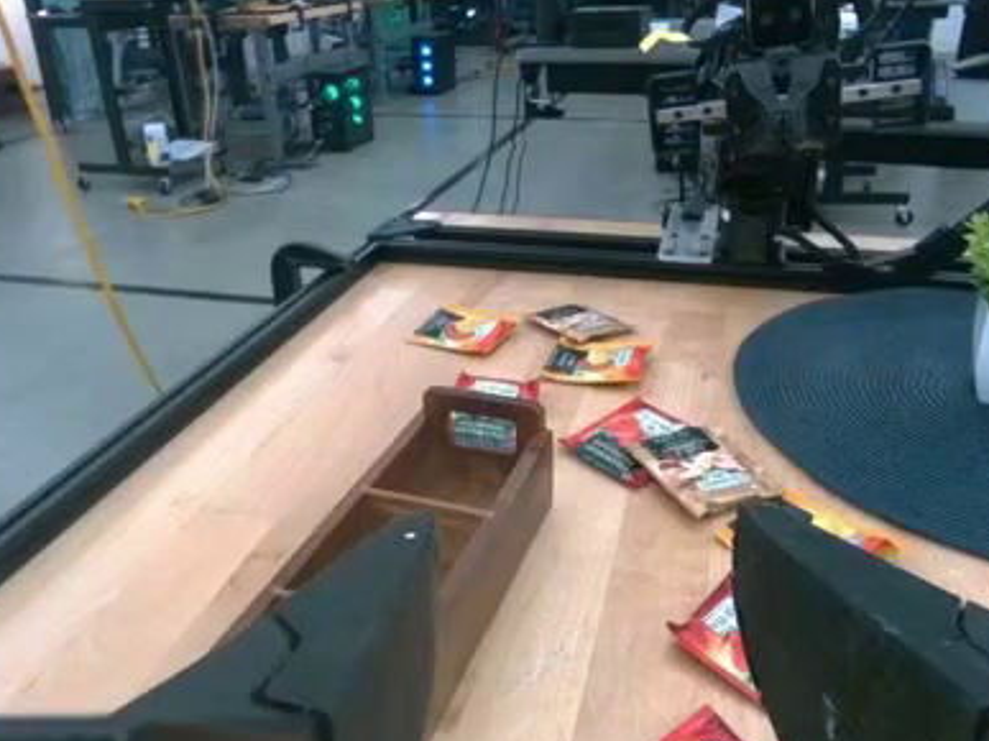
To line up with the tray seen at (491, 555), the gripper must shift left.
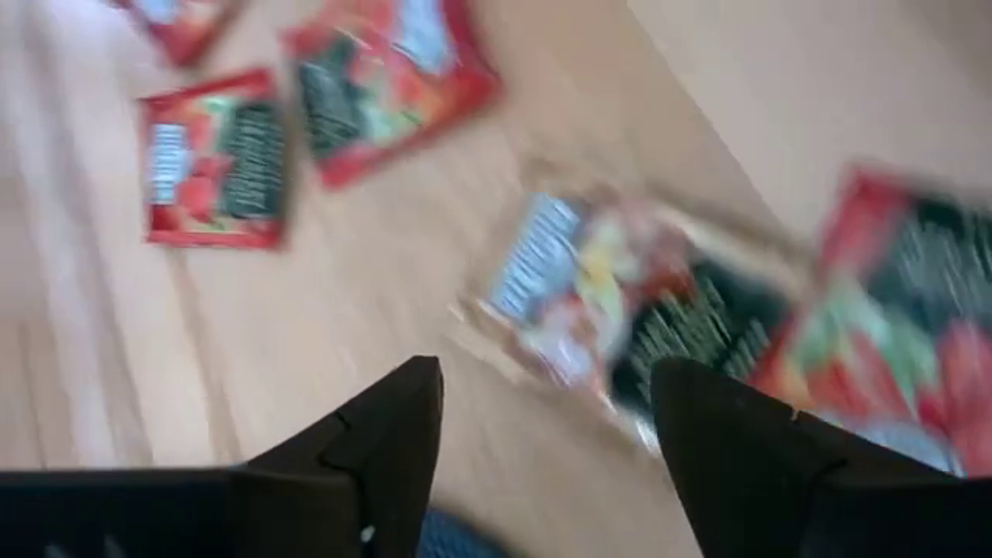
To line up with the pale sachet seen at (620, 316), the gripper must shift right.
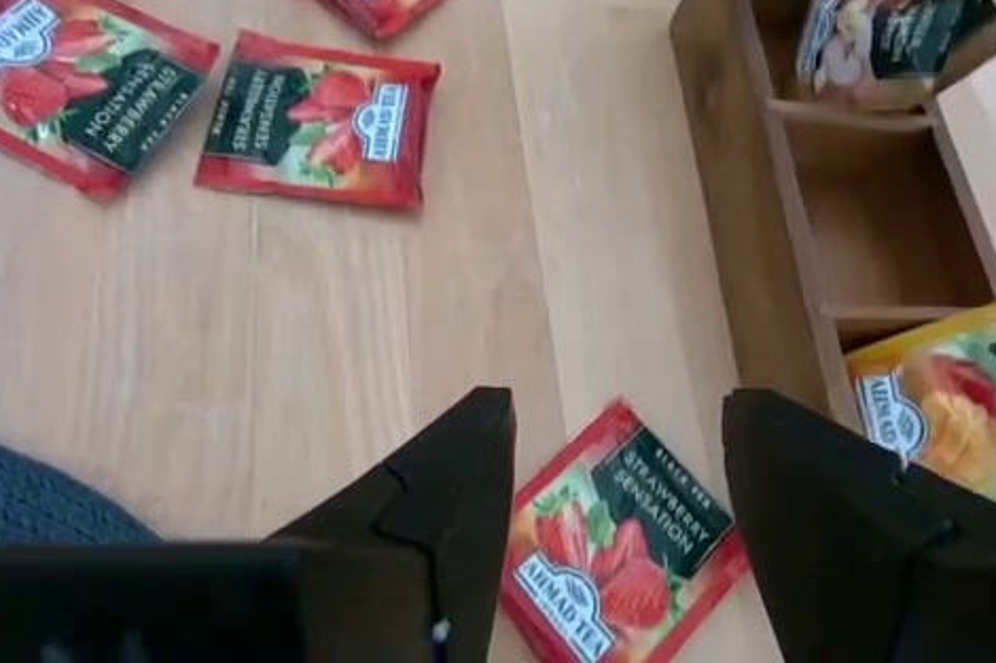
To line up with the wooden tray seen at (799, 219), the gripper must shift right.
